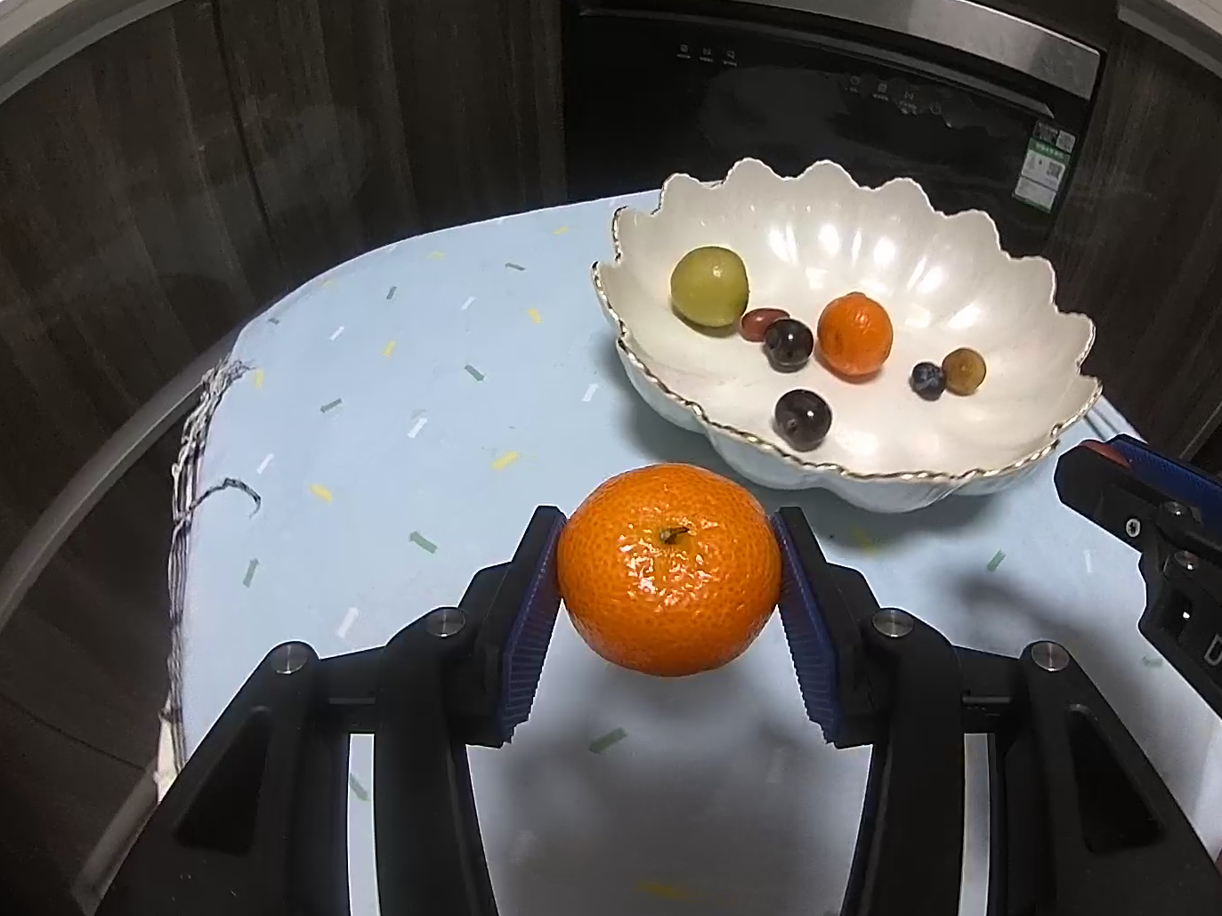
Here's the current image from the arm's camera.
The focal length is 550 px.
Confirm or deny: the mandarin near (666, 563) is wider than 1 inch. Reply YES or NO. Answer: YES.
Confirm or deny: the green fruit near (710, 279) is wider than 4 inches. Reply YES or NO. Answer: NO.
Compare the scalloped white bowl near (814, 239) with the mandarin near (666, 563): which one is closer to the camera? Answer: mandarin
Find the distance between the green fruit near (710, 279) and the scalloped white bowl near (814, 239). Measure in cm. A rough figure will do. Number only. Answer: 12
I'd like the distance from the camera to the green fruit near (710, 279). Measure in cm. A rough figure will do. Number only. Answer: 30
